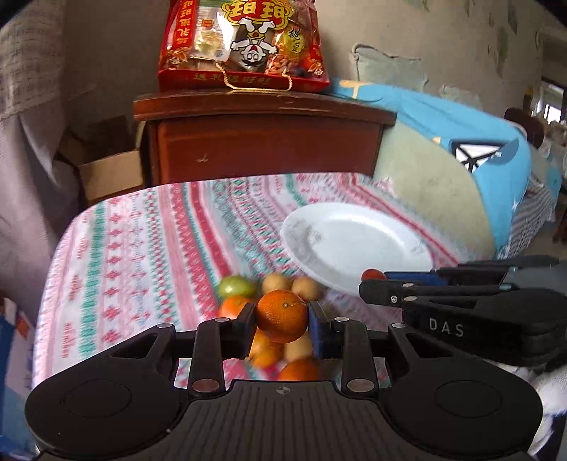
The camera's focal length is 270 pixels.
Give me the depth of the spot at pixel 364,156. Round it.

52cm.

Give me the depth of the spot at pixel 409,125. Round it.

46cm.

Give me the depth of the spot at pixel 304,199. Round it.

44cm.

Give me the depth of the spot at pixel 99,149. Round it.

57cm.

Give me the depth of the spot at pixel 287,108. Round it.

37cm.

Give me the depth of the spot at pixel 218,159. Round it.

38cm.

